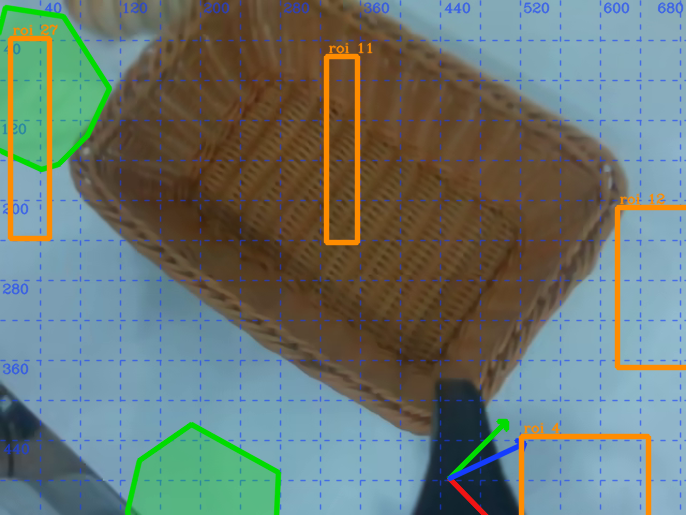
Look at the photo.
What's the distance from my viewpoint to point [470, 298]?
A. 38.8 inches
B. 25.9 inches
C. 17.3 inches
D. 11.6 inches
C
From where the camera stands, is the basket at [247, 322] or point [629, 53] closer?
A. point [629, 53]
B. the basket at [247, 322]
B
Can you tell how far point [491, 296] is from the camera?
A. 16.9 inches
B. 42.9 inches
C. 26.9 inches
A
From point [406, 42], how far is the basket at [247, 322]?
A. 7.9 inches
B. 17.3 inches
A
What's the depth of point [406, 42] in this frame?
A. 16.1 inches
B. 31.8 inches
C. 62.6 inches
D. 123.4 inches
A
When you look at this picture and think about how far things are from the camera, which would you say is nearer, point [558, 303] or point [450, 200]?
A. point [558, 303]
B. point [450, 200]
A
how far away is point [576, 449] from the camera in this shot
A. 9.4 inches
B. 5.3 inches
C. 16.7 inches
C
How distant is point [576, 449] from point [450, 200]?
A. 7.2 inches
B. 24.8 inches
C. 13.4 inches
A
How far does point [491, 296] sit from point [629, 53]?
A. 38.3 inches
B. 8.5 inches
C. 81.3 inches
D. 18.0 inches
B
